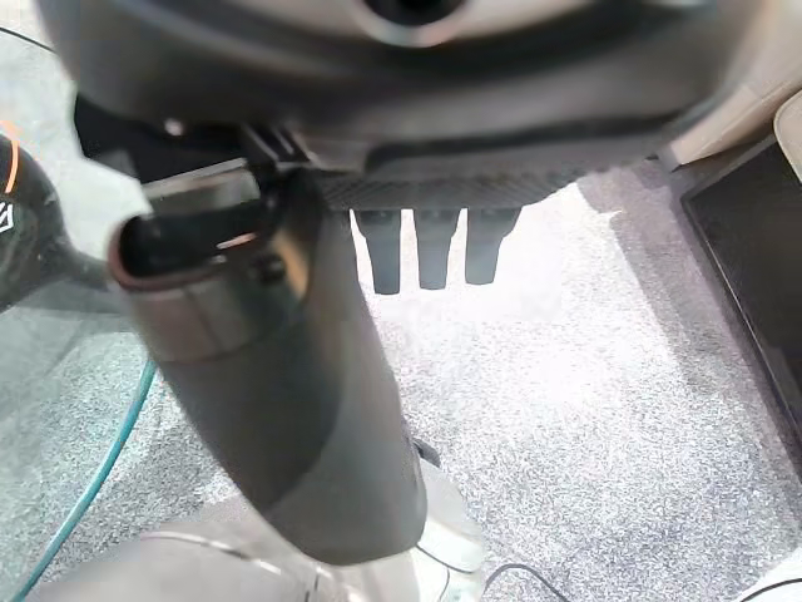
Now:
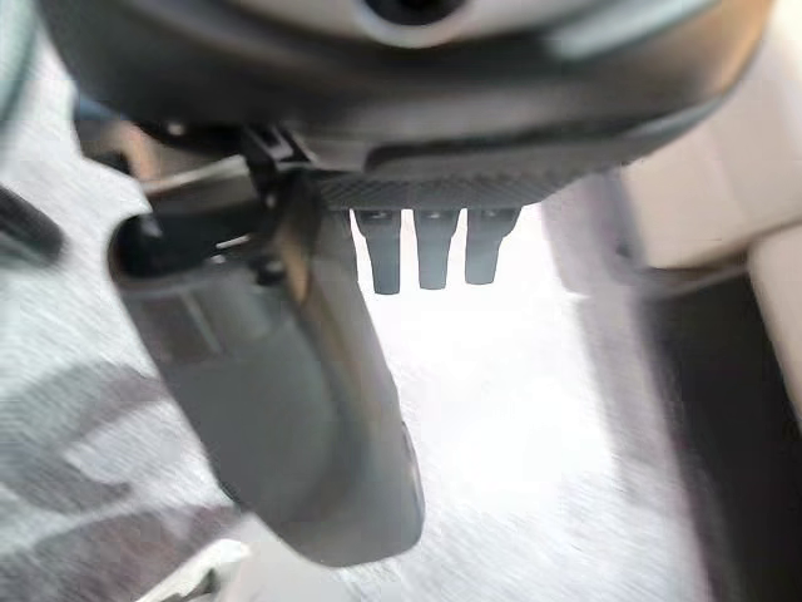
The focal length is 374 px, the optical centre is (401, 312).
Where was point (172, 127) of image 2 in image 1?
on the gripper
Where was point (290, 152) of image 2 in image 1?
on the gripper
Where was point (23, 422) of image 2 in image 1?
hidden
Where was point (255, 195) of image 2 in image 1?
on the gripper
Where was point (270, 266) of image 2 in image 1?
on the gripper
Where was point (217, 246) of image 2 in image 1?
on the gripper
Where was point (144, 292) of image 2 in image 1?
on the gripper
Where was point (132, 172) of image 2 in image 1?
on the gripper
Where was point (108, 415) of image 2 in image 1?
hidden
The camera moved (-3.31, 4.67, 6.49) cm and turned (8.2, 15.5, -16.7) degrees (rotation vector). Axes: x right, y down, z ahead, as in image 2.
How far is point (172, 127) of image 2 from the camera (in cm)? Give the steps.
In image 1: it moves with the camera, so can't triangulate
Estimated depth ~ 5.1 cm
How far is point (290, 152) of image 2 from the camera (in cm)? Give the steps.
In image 1: it moves with the camera, so can't triangulate
Estimated depth ~ 5.5 cm
